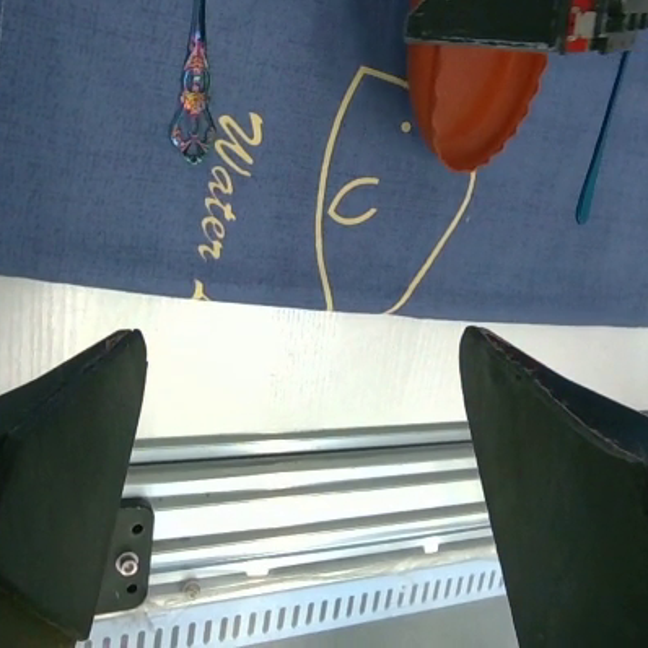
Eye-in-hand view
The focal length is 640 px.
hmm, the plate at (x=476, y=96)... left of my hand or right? Right, judging by the image.
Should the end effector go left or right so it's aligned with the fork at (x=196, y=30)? For the fork at (x=196, y=30), it's left.
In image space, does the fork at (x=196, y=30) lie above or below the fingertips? In the image, the fork at (x=196, y=30) is above the fingertips.
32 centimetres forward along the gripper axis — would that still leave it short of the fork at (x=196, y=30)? no
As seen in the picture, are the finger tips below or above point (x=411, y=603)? In the picture, the finger tips are above point (x=411, y=603).
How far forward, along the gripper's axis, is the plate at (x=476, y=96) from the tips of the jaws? 23.1 centimetres more.
